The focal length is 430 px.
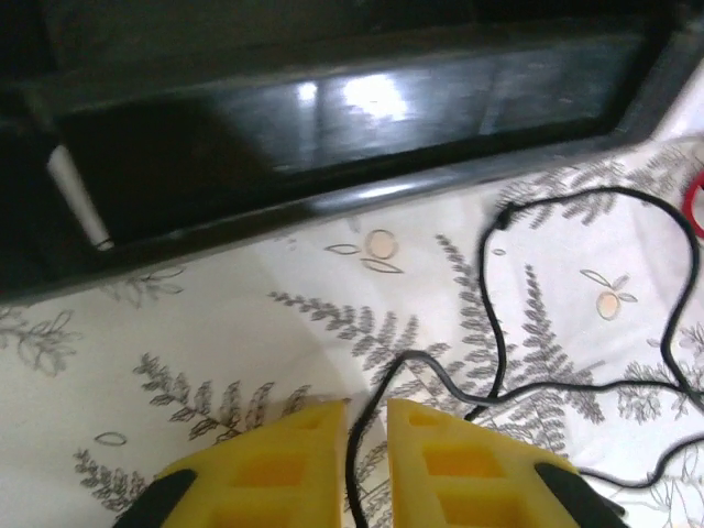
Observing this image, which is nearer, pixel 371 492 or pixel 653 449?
pixel 371 492

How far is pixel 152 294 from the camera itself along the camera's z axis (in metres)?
0.09

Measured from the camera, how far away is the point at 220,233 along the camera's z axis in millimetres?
61

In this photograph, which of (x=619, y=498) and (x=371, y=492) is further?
(x=619, y=498)

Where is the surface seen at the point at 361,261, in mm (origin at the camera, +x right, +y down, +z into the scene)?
(1, -1, 100)

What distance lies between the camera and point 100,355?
81mm

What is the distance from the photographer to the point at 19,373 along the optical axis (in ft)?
0.25

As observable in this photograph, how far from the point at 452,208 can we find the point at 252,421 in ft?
0.23

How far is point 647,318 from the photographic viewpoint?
0.424ft

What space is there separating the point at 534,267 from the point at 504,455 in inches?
2.49

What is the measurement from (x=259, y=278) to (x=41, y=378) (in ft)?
0.14

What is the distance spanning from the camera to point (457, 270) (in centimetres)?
10.8

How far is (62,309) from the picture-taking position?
7.9cm

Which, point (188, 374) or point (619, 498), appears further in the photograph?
point (619, 498)

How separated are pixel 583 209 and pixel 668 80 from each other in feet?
0.17

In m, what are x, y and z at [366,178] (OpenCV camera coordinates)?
(0.002, -0.014, 0.068)

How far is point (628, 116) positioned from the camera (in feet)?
0.26

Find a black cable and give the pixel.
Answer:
(501, 286)
